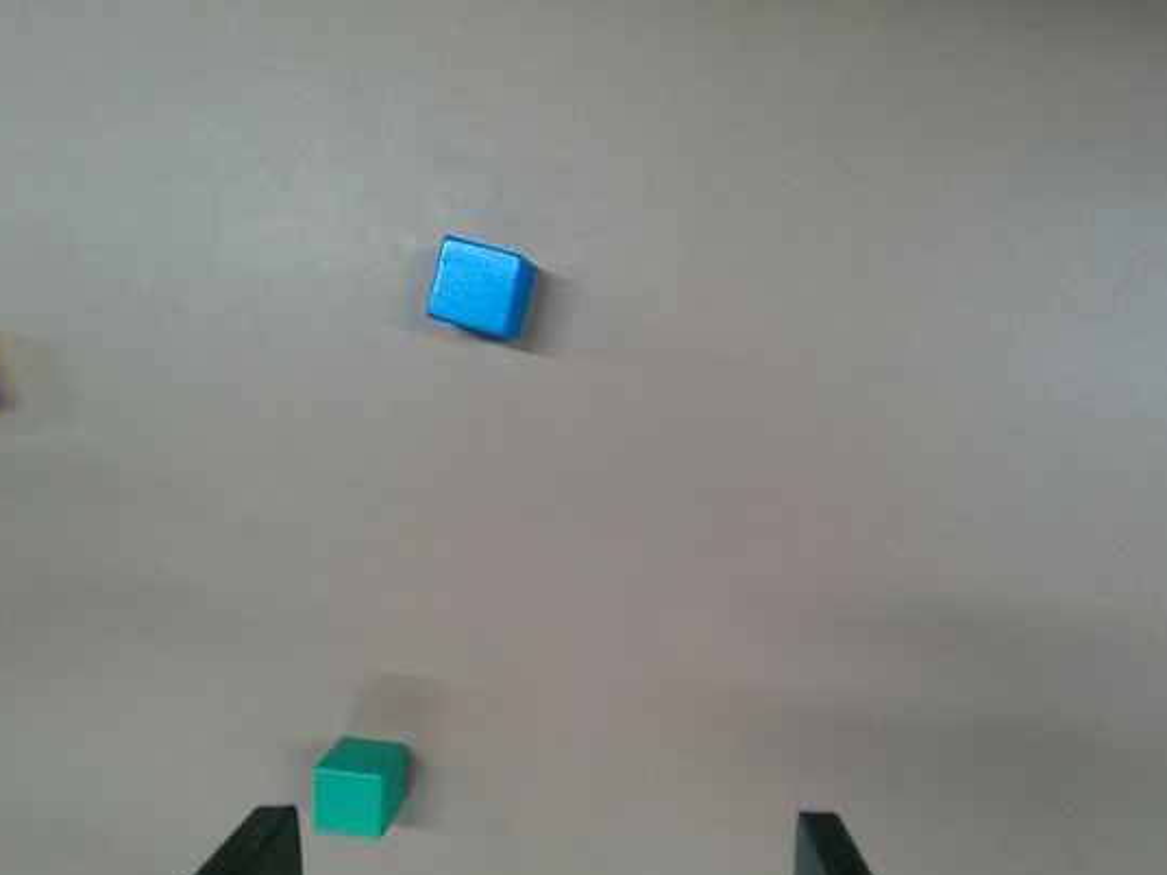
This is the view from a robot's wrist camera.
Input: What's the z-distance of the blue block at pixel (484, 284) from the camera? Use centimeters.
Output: 49.9 cm.
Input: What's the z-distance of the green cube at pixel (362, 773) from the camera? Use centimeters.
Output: 56.9 cm.
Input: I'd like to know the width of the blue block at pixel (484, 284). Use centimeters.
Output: 5.7 cm.
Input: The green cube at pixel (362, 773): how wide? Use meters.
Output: 0.064 m.
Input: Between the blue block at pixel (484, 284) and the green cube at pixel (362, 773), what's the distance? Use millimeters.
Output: 333 mm.
